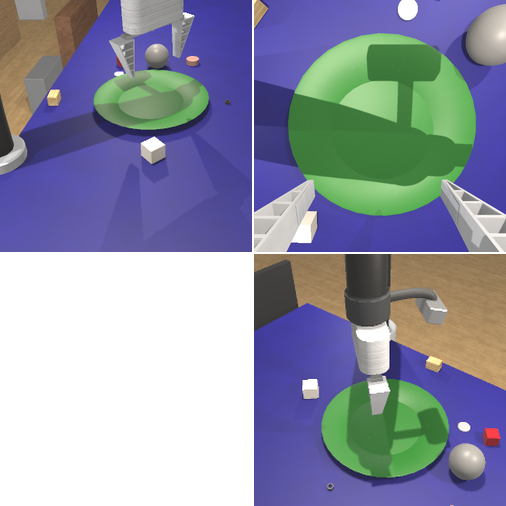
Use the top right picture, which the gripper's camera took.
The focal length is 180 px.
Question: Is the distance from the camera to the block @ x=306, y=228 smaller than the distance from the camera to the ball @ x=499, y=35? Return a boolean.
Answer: False

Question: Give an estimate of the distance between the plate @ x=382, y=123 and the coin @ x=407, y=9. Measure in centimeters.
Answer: 13.5

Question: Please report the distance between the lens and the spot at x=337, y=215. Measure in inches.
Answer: 10.2

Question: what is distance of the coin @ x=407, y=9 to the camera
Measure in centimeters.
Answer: 20.1

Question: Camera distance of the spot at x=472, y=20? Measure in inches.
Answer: 8.2

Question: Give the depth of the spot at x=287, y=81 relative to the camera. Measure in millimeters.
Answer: 216

